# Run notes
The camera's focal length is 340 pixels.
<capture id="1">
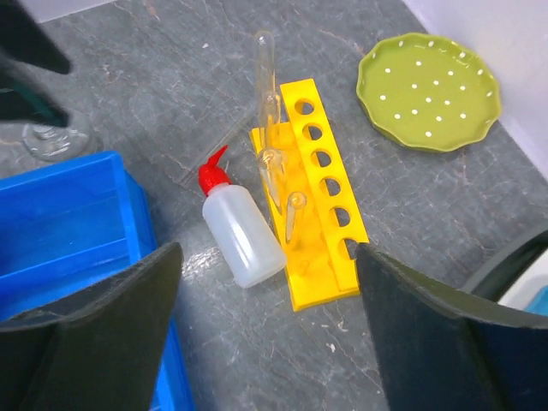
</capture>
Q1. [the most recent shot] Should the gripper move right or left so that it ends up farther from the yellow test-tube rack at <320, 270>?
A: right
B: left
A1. B: left

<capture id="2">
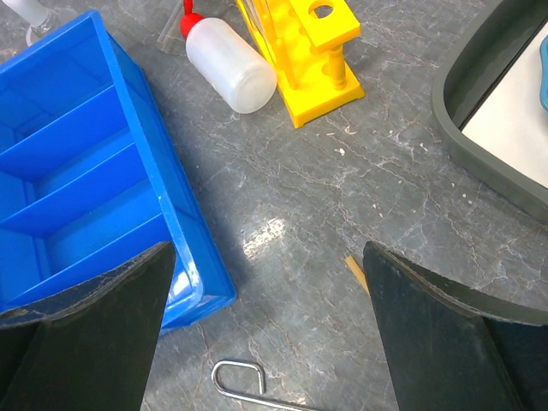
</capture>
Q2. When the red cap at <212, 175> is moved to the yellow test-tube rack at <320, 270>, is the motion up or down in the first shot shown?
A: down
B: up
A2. A: down

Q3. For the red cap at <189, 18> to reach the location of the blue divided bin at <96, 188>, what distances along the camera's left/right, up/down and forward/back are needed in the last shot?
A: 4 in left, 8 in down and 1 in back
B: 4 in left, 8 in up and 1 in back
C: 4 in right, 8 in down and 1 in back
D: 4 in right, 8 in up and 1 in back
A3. A: 4 in left, 8 in down and 1 in back

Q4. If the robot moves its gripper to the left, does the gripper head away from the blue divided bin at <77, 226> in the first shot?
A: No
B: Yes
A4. A: No

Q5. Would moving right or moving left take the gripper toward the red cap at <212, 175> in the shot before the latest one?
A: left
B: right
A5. A: left

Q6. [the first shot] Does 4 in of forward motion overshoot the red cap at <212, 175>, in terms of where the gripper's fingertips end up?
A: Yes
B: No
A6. B: No

